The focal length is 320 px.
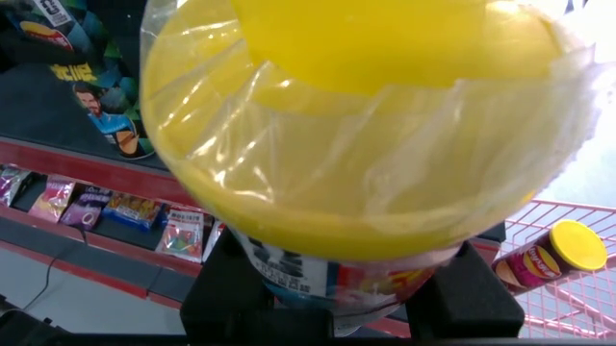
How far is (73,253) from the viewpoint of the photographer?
1.232 metres

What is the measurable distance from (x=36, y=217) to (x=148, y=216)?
34.6 centimetres

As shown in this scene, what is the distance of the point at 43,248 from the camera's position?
124.7cm

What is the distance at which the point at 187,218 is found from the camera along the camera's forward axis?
793 mm

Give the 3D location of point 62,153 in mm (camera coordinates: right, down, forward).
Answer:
(-340, -31, 438)

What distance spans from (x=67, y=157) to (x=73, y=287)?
41.79 inches

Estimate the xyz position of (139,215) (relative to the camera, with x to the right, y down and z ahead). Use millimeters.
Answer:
(-437, 107, 824)

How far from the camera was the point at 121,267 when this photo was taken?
1193 mm

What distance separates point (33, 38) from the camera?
272mm

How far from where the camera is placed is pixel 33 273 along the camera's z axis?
1.245m

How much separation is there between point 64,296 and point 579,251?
5.059 ft

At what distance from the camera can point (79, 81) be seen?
306 mm

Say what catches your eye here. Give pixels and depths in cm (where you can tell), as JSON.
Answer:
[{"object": "loose can", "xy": [552, 252], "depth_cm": 42.6}, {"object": "pink wire cart", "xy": [577, 317]}]

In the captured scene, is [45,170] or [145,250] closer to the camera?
[45,170]

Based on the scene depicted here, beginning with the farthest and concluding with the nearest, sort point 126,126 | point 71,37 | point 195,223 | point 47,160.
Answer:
point 195,223 → point 47,160 → point 126,126 → point 71,37

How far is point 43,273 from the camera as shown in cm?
124.2

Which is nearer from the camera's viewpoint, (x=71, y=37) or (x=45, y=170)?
(x=71, y=37)

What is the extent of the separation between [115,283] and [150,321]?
0.699 feet
